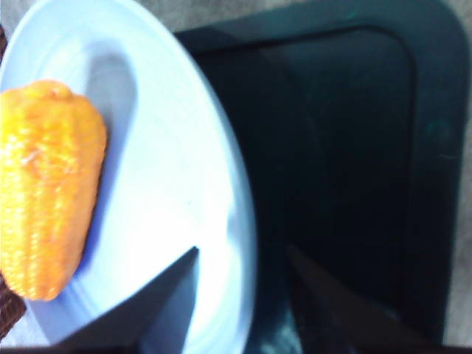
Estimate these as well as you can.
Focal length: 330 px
From the fingertips, how far forward (along the gripper axis) is the plate at (174, 195)? Tell me briefly.
About 3.0 centimeters.
From the fingertips, how far forward (along the gripper axis) is the corn at (53, 133)? Tell me briefly.
About 2.7 centimeters.
Is the tool tip left of the corn at (53, 133)?
Nope.
